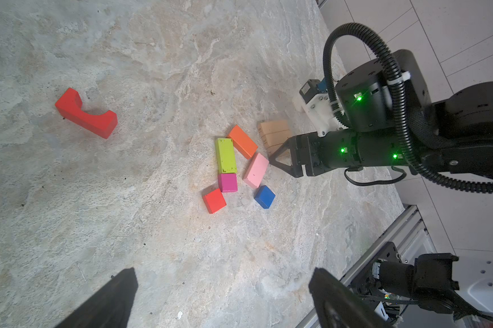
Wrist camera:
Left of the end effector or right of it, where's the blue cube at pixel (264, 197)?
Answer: right
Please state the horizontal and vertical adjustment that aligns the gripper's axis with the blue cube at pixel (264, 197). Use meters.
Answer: right: 0.080 meters, down: 0.115 meters
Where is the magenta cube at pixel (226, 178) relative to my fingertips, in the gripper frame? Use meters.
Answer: right: 0.008 meters, down: 0.072 meters, forward: 0.223 meters
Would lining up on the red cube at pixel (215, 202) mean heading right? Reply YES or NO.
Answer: NO
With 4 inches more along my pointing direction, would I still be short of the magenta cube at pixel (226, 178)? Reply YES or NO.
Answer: YES
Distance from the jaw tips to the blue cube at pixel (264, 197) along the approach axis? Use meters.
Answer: 0.231 meters
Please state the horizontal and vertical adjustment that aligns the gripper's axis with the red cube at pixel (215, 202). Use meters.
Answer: left: 0.011 meters, down: 0.096 meters
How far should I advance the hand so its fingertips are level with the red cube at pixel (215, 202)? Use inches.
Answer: 7.6 inches
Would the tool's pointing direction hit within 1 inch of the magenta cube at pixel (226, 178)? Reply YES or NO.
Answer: NO
